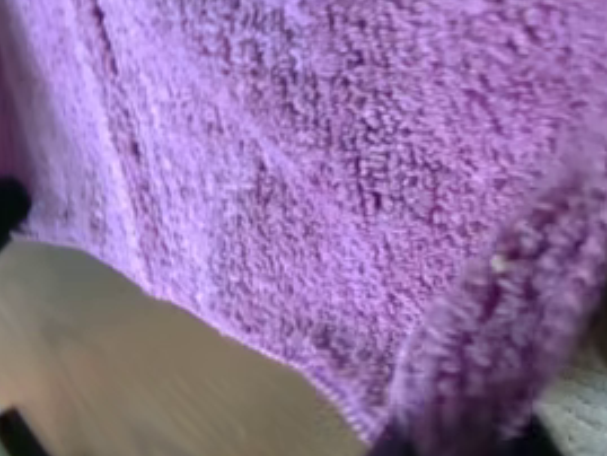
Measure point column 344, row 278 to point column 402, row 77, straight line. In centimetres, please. 4.2 cm
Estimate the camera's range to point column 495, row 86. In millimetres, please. 90 mm
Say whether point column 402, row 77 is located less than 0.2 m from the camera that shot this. yes
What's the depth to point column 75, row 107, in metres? 0.224 m
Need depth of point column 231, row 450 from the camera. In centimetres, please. 24.4 cm
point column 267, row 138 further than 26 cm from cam no
